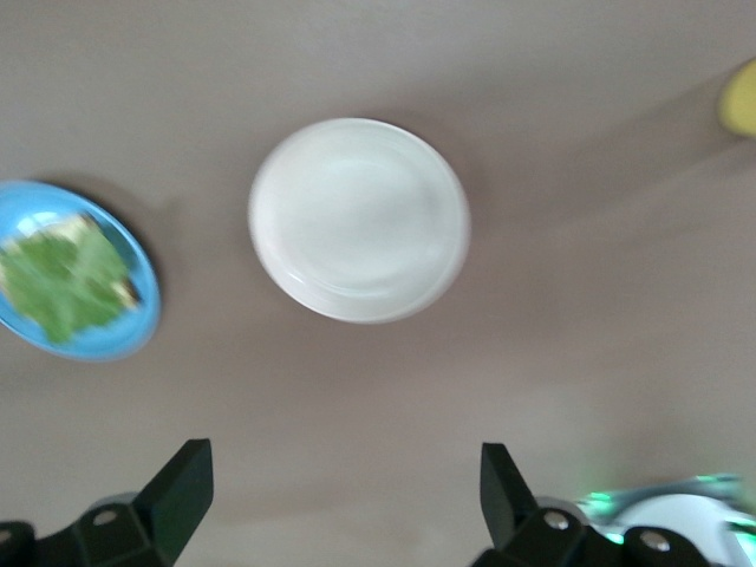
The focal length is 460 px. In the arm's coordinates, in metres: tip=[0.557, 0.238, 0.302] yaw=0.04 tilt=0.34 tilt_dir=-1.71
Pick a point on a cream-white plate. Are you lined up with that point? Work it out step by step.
Cream-white plate: pixel (360, 217)
Spot straight below the gripper: (385, 208)
Error right in the picture ≈ -0.024 m
Error up in the picture ≈ -0.010 m
Picture right, in the arm's axes = (cos(yaw), sin(yaw)) = (cos(0.04), sin(0.04)) = (0.999, 0.040)
Picture up, in the arm's axes = (-sin(yaw), cos(yaw)) = (-0.040, 0.999)
Move = error right × picture right + error up × picture up = -0.024 × (0.999, 0.040) + (-0.010) × (-0.040, 0.999) = (-0.024, -0.011) m
Target = tip + move = (0.557, 0.238) + (-0.024, -0.011) = (0.533, 0.227) m
Length of the move = √((-0.024)² + (-0.011)²) = 0.026 m
Lined up (within 0.02 m)? 0.026 ≥ 0.02, so no
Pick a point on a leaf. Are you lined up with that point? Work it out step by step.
Leaf: pixel (62, 280)
Spot straight below the gripper: (385, 208)
Error right in the picture ≈ -0.334 m
Error up in the picture ≈ -0.071 m
Picture right, in the arm's axes = (cos(yaw), sin(yaw)) = (cos(0.04), sin(0.04)) = (0.999, 0.040)
Picture up, in the arm's axes = (-sin(yaw), cos(yaw)) = (-0.040, 0.999)
Move = error right × picture right + error up × picture up = -0.334 × (0.999, 0.040) + (-0.071) × (-0.040, 0.999) = (-0.331, -0.084) m
Target = tip + move = (0.557, 0.238) + (-0.331, -0.084) = (0.226, 0.154) m
Length of the move = √((-0.331)² + (-0.084)²) = 0.341 m
Lined up (within 0.02 m)? 0.341 ≥ 0.02, so no
